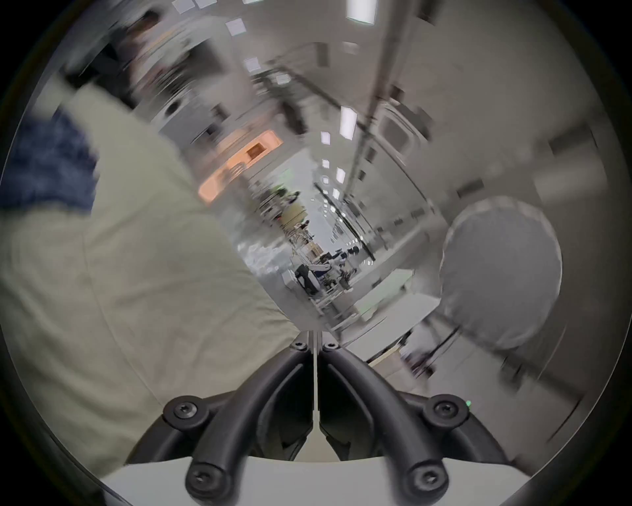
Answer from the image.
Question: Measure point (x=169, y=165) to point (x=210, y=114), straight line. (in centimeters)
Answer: Around 215.1 cm, point to point.

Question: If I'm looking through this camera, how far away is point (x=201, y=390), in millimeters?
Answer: That's 276 mm.

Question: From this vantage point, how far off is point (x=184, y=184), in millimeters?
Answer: Depth: 684 mm.

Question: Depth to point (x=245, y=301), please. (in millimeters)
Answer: 733 mm or so.

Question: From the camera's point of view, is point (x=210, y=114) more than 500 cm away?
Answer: Nope.

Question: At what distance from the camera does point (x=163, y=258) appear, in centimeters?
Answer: The camera is 38.3 cm from point (x=163, y=258).

